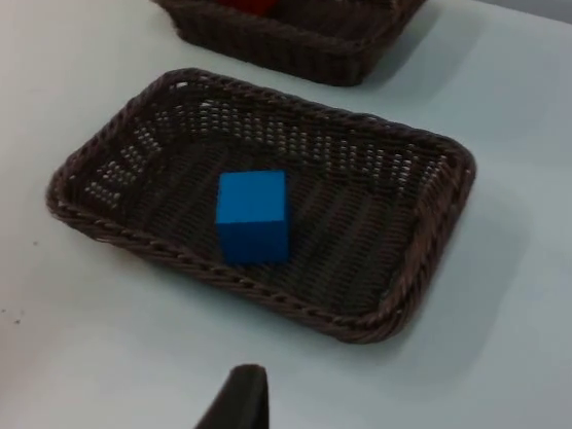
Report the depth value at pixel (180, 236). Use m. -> 0.502 metres
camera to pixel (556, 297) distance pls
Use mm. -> 457 millimetres
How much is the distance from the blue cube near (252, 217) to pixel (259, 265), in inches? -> 2.0 inches
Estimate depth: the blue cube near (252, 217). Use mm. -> 445 millimetres
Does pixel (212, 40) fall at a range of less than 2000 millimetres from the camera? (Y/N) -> Y
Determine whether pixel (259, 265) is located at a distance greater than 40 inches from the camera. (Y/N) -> N
